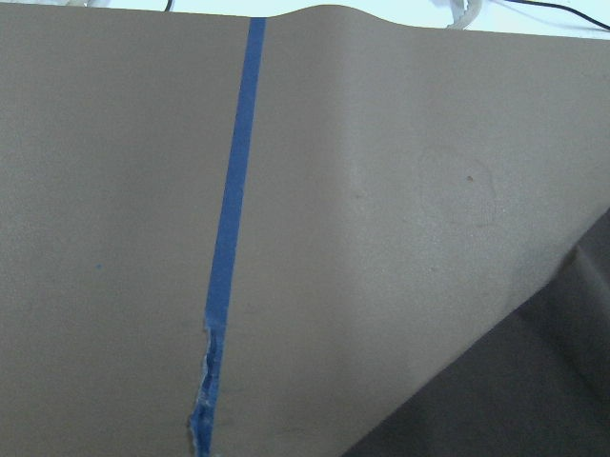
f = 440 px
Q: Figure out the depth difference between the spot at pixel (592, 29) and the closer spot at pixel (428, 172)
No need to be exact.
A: 22 cm
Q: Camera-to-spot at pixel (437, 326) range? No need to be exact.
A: 19 cm
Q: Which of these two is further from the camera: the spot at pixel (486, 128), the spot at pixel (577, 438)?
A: The spot at pixel (486, 128)
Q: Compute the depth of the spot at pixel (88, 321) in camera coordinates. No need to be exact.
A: 19 cm
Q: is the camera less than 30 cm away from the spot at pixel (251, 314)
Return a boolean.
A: True
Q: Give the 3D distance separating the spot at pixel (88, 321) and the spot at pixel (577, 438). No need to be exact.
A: 21 cm
